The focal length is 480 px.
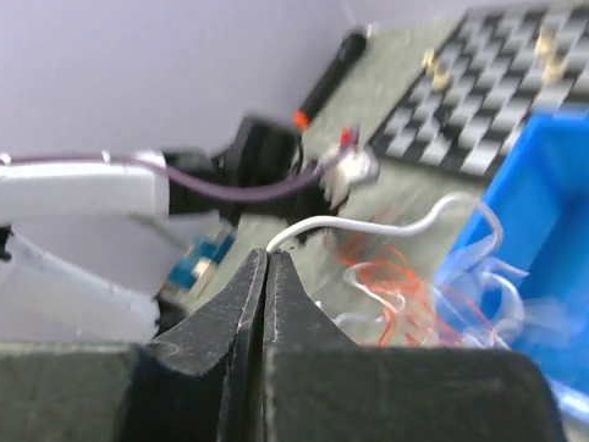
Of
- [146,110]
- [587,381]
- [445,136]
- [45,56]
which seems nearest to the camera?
[587,381]

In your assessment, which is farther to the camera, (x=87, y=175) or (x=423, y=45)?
(x=423, y=45)

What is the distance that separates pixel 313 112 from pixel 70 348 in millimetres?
955

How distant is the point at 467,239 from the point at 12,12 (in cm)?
72.3

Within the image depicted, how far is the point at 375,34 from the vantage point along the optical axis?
3.336 ft

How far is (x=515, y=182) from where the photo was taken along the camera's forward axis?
0.453 m

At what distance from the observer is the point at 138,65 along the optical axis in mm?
821

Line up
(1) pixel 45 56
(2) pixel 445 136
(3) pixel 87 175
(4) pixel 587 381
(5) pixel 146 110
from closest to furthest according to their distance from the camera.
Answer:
(4) pixel 587 381
(3) pixel 87 175
(2) pixel 445 136
(1) pixel 45 56
(5) pixel 146 110

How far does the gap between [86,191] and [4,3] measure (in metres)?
0.430

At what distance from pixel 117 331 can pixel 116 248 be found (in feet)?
1.075

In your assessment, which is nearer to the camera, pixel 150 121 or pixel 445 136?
pixel 445 136

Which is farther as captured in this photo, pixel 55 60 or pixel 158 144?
pixel 158 144

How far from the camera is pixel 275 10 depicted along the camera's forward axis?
95.5 centimetres

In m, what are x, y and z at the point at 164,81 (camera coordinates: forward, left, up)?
(0.852, 0.235, 0.252)

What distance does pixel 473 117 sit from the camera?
652 millimetres

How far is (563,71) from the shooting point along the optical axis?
0.599m

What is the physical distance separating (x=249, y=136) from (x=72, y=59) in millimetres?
427

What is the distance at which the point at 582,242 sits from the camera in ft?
1.575

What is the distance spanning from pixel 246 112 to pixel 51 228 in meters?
0.419

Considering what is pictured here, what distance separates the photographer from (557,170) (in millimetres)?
485

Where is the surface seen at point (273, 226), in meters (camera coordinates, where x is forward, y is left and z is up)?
(0.829, 0.037, -0.009)

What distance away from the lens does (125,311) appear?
0.567m

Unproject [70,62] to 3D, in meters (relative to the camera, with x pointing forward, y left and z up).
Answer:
(0.760, 0.364, 0.257)
